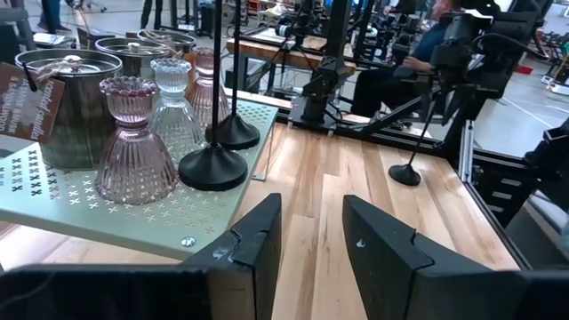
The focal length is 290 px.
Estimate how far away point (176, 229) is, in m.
0.225
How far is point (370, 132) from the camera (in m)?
0.767
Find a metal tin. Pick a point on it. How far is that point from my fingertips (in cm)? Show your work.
Where the fingertips would meet: at (313, 213), depth ≈ 11.0 cm
Metal tin: at (84, 127), depth ≈ 24.6 cm
Ahead = object depth − fingertip depth = 24.6 − 11.0 = 13.6 cm
Right of the fingertips ≈ -18.5 cm
Down from the fingertips ≈ -5.0 cm
Straight-line distance = √(ahead² + right² + down²) = √(13.6² + (-18.5)² + (-5.0)²) = 23.5 cm
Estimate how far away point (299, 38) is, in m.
1.814
